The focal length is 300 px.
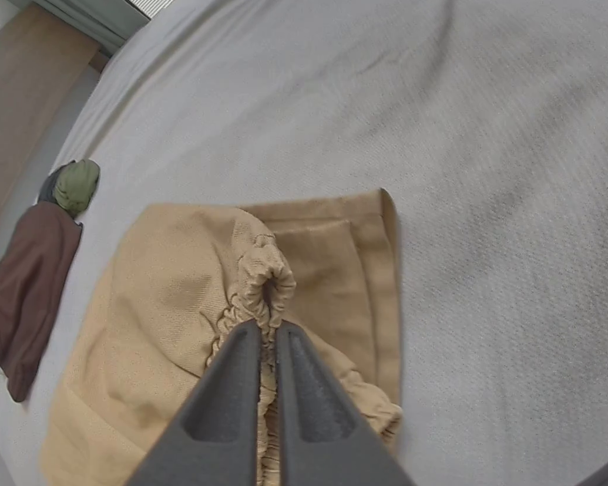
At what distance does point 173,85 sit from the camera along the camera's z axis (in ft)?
1.29

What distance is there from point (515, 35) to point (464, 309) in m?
0.15

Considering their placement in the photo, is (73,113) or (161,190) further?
(73,113)

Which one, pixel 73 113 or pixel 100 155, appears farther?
pixel 73 113

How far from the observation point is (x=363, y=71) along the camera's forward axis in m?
0.19

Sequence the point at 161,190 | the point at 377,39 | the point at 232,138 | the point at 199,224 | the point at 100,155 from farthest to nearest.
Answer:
the point at 100,155
the point at 161,190
the point at 232,138
the point at 377,39
the point at 199,224

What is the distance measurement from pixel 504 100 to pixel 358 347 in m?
0.14

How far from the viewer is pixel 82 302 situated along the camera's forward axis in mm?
323

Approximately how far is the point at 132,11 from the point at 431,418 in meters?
1.48

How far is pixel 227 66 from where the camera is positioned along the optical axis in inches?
12.28

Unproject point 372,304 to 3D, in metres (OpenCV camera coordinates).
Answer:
(0.031, 0.029, 0.142)

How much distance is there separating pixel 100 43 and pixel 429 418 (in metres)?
1.59

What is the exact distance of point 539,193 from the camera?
111 millimetres

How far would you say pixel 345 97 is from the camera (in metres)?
0.19

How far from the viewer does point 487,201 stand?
12.4cm

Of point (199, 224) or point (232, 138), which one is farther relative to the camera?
point (232, 138)

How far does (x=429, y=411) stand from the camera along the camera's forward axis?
4.50 inches

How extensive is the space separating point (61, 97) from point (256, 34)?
1.08 meters

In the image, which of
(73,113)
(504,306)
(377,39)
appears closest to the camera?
(504,306)

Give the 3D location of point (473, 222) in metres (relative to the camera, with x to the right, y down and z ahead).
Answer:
(0.074, -0.006, 0.126)

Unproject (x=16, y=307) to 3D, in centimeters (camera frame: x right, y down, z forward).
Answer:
(-44.8, 13.4, 37.0)

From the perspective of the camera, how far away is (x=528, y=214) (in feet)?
0.37

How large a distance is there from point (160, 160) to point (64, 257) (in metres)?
0.24
